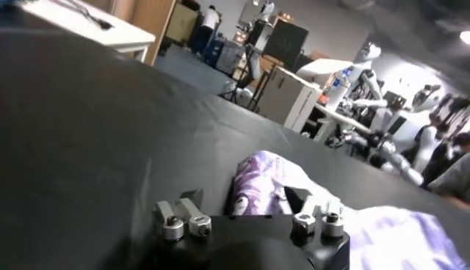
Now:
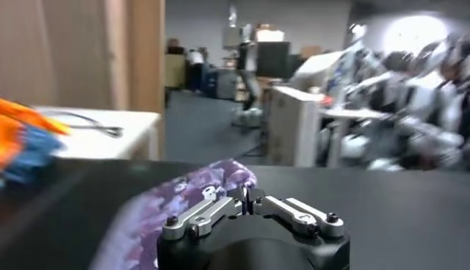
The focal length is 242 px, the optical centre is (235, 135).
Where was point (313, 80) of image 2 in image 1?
[315, 78]
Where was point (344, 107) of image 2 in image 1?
[336, 111]
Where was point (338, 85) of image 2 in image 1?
[341, 85]
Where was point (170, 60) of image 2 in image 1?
[181, 11]
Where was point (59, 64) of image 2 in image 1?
out of view
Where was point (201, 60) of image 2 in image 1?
[213, 25]
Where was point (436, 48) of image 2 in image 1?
[436, 91]
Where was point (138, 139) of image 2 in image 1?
[127, 45]
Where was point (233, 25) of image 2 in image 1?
[256, 3]
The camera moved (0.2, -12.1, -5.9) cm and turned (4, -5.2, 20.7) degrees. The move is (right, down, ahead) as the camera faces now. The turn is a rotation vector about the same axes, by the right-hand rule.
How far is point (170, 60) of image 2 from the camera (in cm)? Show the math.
Match in image 1: (181, 11)
Lens distortion: small
Corrected for the turn = (181, 11) rotated by (-4, 5.2, -20.7) degrees = (169, 55)
Parallax in y = 55 − 60 = -5 px, too small to triangulate
Depth ≈ 759.4 cm
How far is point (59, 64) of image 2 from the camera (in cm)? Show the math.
Match in image 1: out of view, so can't triangulate
Depth ≈ 176.8 cm
